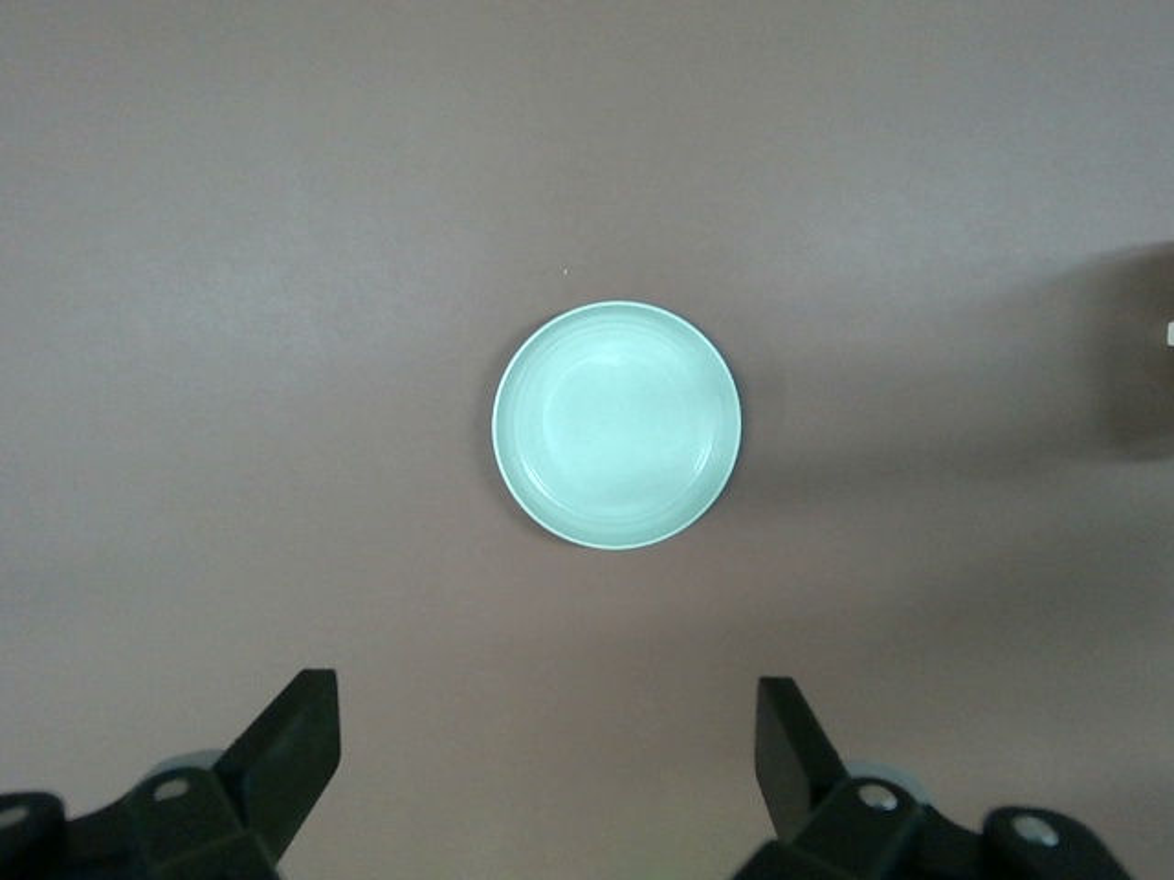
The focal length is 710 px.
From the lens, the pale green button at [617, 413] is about 21 in away.
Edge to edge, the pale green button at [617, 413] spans 7 in.
